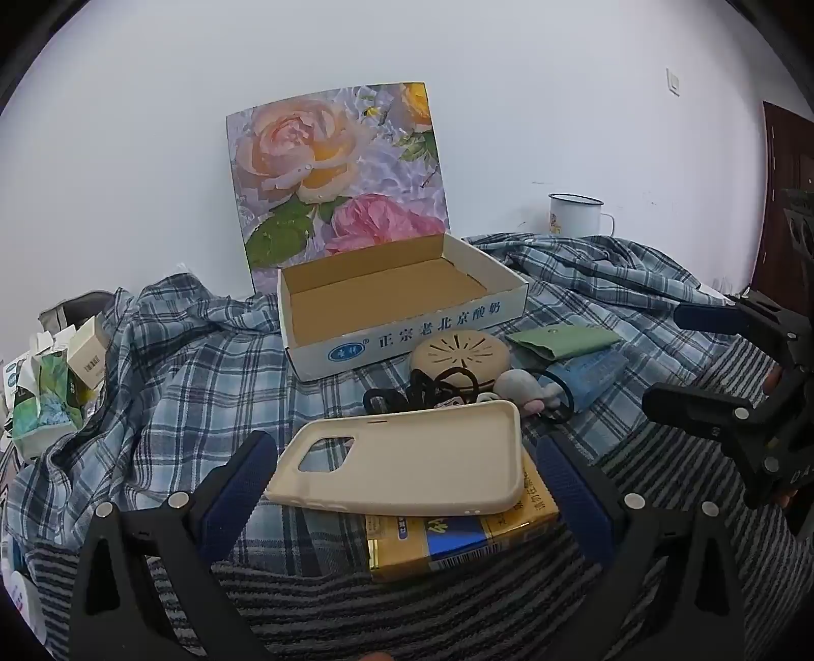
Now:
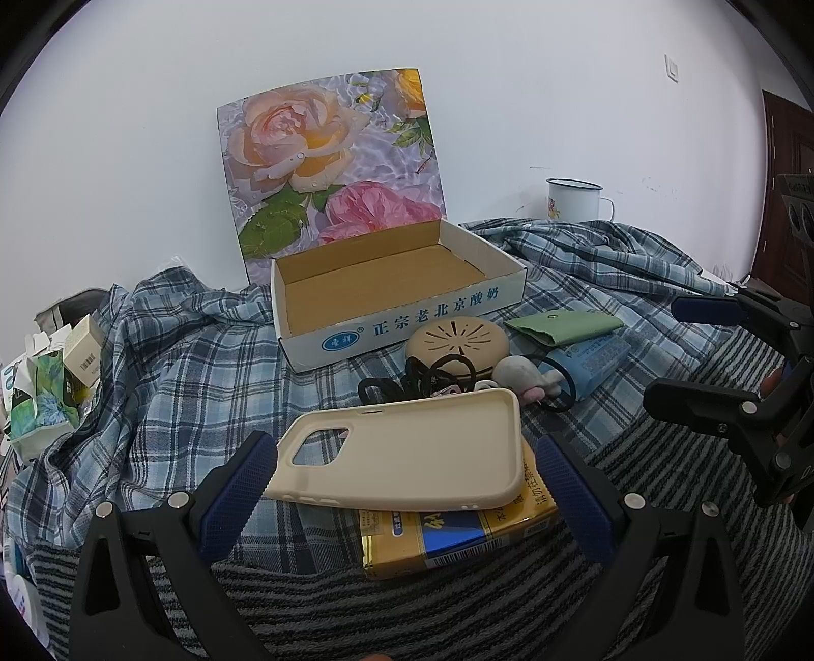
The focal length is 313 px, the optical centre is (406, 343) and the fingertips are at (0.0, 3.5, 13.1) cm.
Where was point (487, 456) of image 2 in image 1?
[489, 465]
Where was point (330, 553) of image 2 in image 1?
[336, 557]
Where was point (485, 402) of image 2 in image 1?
[487, 414]
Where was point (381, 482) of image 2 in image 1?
[387, 489]
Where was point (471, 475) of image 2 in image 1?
[473, 482]
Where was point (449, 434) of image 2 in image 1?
[452, 444]
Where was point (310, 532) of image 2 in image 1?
[316, 536]
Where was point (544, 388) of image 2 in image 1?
[543, 401]
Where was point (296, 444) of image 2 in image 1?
[302, 451]
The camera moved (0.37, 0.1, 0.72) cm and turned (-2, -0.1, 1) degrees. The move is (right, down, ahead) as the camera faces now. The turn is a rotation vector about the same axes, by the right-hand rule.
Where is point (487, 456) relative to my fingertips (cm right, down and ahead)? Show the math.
In image 1: (489, 465)
Lens distortion: small
Corrected for the turn = (489, 465) rotated by (2, 0.1, -1) degrees = (491, 451)
Disparity in y = 451 − 456 = -5 px, too small to triangulate
Estimated depth ≈ 12.9 cm
Right of the camera ≈ 3.6 cm
Down from the camera ≈ 5.0 cm
Offset = (right, down, depth) − fingertips = (3.6, 5.0, 12.9) − (0.0, 3.5, 13.1) = (3.6, 1.5, -0.2) cm
Is that point where the fingertips would close? maybe
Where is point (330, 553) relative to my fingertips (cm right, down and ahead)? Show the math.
In image 1: (336, 557)
Lens distortion: noticeable, but triangulation still works here
Corrected for the turn = (336, 557) rotated by (2, 0.1, -1) degrees = (342, 542)
Disparity in x = 342 − 330 = 12 px
Pixels from centre = 342 − 406 = -64 px
Depth = (focal length × move right − pixels from centre × move ahead) / disparity = (313 × 0.37 − (-64) × 0.72) / 12 = (115.81 − (-46.08)) / 12 = 161.89 / 12 = 13.5 cm
Right of the camera ≈ -4.0 cm
Down from the camera ≈ 11.2 cm
Offset = (right, down, depth) − fingertips = (-4.0, 11.2, 13.5) − (0.0, 3.5, 13.1) = (-4.0, 7.7, 0.4) cm
Is that point where the fingertips would close? no
